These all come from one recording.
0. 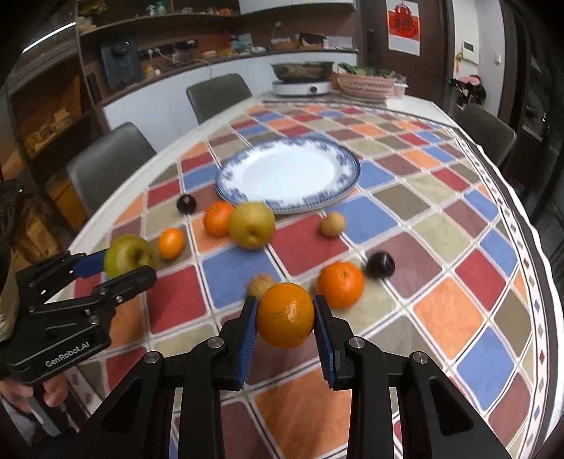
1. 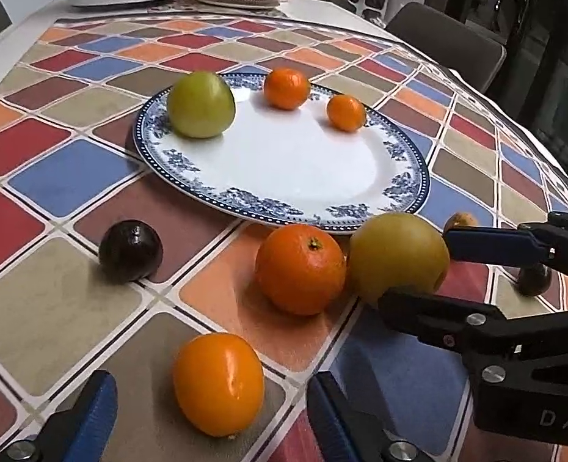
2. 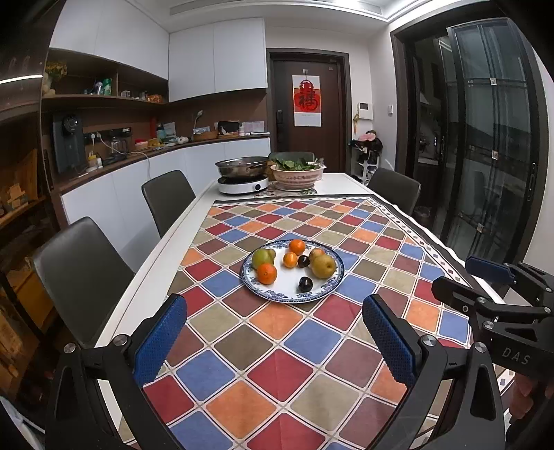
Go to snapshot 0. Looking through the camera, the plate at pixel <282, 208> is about 25 cm away.
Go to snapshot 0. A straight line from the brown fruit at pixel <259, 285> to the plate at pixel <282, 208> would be 11 cm long.
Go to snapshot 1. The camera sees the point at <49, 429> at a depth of 7 cm.
